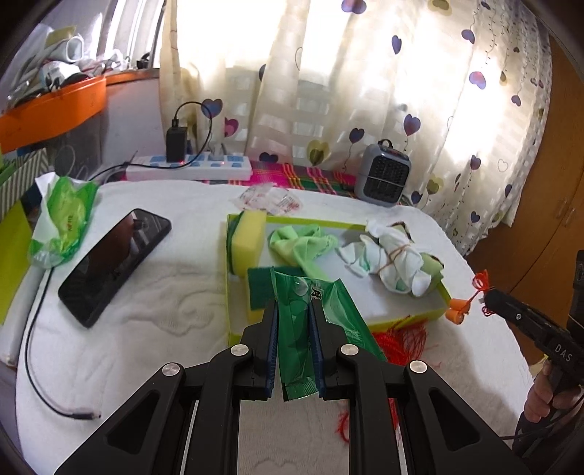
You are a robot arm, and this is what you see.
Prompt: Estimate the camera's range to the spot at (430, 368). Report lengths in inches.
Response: I'd estimate 2.4 in.

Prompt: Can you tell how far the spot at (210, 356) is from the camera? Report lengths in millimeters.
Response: Close to 167 mm.

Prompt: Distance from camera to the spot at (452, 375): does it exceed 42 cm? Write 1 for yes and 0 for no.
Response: 0

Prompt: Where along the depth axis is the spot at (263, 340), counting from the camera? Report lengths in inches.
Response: Depth: 3.4 in.

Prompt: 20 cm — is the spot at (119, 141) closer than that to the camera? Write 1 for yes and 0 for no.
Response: 0

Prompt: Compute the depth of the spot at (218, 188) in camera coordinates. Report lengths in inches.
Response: I'd say 14.0 in.

